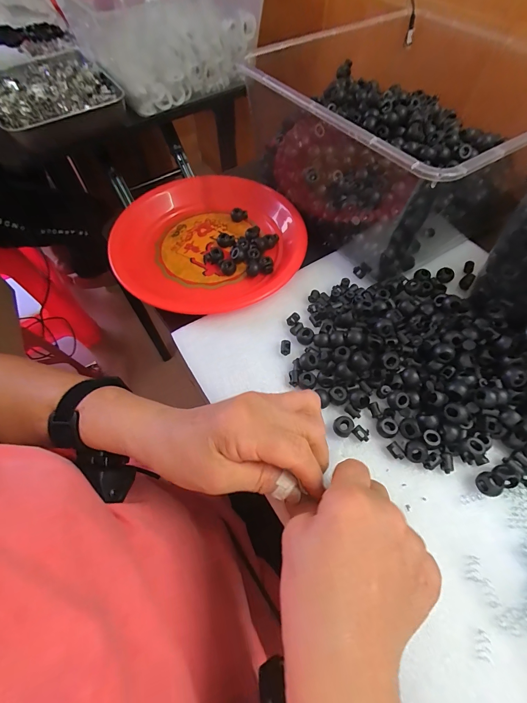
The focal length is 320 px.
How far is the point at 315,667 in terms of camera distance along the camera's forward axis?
0.148m

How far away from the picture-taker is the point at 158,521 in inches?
11.11

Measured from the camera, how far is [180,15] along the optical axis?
1.713ft

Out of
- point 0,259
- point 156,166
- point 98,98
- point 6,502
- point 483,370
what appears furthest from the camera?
point 0,259

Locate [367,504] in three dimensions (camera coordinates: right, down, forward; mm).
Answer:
(58, 85, 177)

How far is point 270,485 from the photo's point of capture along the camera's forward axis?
0.732 ft

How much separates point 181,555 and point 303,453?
159 mm

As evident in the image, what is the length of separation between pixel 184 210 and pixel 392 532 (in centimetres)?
43.1

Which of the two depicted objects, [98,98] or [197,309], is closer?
[197,309]

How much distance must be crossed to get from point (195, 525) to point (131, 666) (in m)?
0.151

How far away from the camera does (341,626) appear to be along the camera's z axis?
15.1 centimetres

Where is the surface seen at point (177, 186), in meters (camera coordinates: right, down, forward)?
(-0.117, -0.225, 0.435)

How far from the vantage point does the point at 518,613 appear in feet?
0.710

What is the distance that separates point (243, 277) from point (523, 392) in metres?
0.295

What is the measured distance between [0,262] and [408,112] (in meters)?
0.947

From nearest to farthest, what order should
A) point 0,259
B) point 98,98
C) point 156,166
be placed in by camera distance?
point 98,98, point 156,166, point 0,259

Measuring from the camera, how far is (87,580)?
19.3 centimetres

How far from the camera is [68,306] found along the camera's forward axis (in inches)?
41.22

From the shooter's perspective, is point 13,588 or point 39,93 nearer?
point 13,588

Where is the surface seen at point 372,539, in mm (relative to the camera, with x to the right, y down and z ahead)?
(58, 100, 170)

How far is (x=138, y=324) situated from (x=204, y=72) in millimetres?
777

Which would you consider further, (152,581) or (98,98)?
(98,98)

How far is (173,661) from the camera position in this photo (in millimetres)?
199
